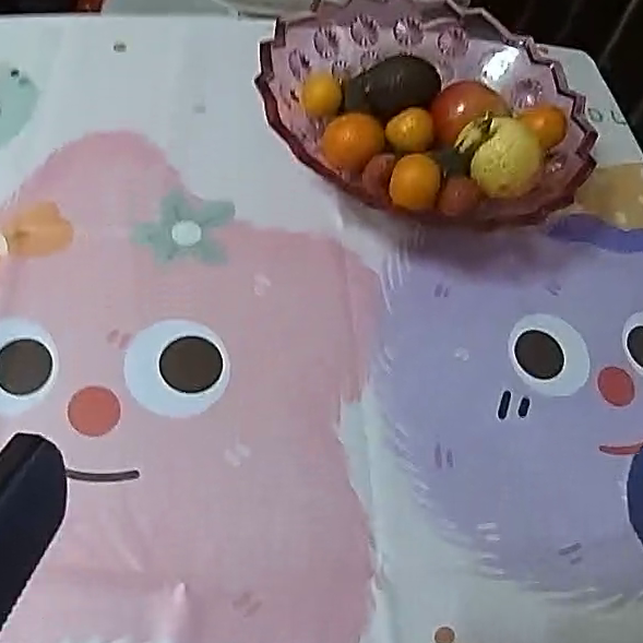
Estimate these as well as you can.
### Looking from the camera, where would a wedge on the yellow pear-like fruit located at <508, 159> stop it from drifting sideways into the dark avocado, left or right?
left

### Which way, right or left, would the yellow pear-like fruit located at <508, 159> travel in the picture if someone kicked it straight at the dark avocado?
left

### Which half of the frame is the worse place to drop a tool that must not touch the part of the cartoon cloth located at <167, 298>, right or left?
left

